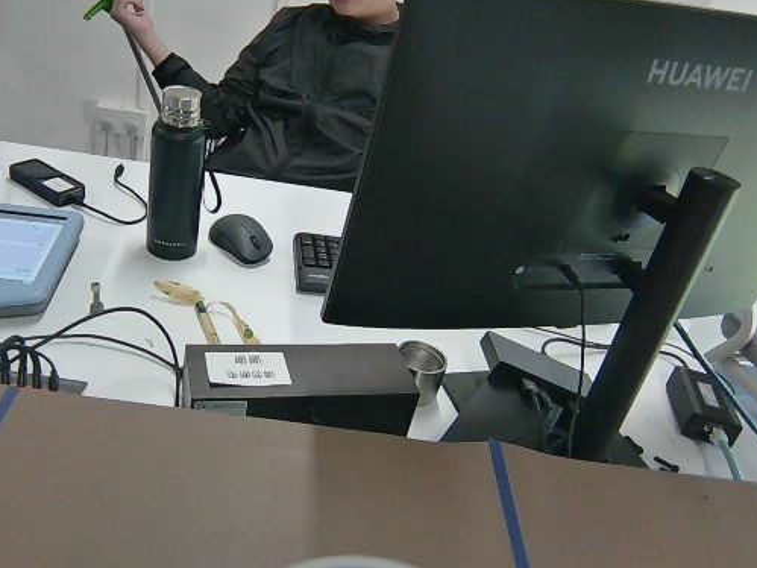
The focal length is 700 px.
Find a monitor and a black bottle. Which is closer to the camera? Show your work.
Monitor: pixel (548, 117), depth ≈ 55.9 cm
Black bottle: pixel (173, 176), depth ≈ 89.4 cm
Comparison: 55.9 < 89.4
Closer to the camera: monitor
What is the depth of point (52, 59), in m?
2.320
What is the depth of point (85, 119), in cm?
243.4
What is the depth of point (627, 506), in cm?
55.5
